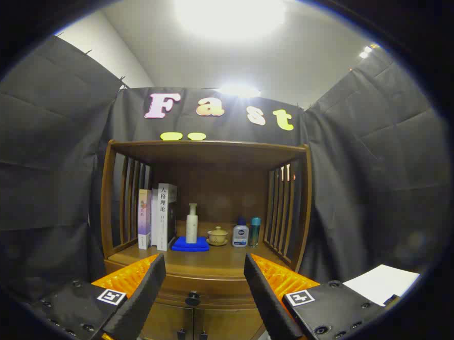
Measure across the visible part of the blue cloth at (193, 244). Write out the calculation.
Actual size ≈ 12.4 cm
Opposite edges: (173, 244), (208, 244)
Size in pixels = 208 - 173 = 35 px
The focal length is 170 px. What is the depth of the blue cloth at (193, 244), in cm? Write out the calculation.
Distance from the camera = focal length × actual size / size in pixels = 170 × 12.4 / 35 = 60.2 cm
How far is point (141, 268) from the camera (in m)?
0.110
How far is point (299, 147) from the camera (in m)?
0.392
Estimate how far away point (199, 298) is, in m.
0.347
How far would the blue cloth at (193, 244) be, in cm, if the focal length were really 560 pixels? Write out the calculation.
Distance from the camera = focal length × actual size / size in pixels = 560 × 12.4 / 35 = 198.4 cm
